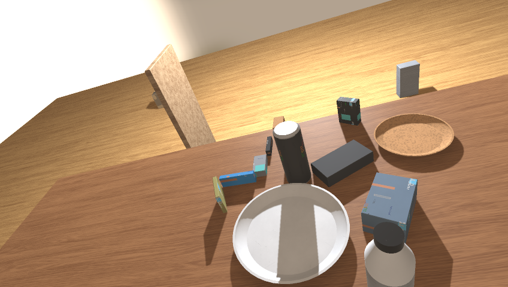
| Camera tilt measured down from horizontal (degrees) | 34 |
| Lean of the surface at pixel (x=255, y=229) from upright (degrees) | 90 |
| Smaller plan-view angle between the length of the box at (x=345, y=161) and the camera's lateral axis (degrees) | 25 |
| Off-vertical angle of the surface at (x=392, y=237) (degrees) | 90 |
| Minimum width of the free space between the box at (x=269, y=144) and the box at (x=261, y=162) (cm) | 1.2 |
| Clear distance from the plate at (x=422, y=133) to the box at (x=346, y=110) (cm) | 5.1 |
